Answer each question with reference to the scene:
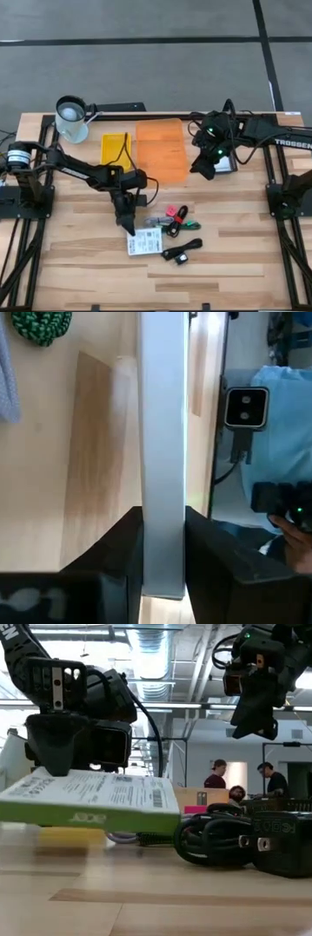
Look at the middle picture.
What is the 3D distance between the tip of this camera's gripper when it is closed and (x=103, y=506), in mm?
59

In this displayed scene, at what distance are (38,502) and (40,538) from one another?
17mm

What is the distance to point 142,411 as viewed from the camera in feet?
0.281

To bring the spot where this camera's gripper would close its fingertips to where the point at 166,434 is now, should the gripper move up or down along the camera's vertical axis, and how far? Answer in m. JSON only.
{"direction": "up", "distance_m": 0.030}

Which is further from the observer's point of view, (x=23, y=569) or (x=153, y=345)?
(x=23, y=569)

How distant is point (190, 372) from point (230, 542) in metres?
0.207

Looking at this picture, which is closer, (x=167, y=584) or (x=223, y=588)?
(x=223, y=588)

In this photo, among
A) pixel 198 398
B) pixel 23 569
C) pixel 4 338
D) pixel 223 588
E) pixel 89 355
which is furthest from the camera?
pixel 198 398

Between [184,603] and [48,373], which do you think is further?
[184,603]

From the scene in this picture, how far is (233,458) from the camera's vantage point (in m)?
0.339

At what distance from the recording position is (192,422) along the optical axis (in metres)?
0.270

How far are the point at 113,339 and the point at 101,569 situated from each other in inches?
5.23

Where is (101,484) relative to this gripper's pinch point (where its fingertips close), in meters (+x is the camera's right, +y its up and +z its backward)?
(-0.033, 0.011, -0.046)

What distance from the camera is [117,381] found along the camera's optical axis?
0.526ft

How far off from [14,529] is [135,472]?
91 millimetres

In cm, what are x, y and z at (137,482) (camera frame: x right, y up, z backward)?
(-1.3, -1.0, -18.9)

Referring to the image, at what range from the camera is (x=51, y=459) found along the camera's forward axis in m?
0.123

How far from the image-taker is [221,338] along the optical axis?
32.7cm

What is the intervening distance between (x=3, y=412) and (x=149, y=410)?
0.044 meters

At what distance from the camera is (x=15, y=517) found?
10.9cm

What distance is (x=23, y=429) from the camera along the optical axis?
0.356ft

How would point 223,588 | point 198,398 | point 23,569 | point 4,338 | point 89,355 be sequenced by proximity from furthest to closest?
point 198,398
point 89,355
point 23,569
point 4,338
point 223,588

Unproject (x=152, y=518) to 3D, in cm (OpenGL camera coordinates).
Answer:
(-0.1, -1.6, -8.8)

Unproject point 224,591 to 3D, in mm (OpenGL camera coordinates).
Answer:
(15, -27, -62)

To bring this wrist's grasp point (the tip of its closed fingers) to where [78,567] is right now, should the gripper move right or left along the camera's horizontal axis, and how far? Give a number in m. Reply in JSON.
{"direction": "left", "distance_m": 0.020}

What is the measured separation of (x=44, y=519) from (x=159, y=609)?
0.160 meters

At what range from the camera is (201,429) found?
0.957ft
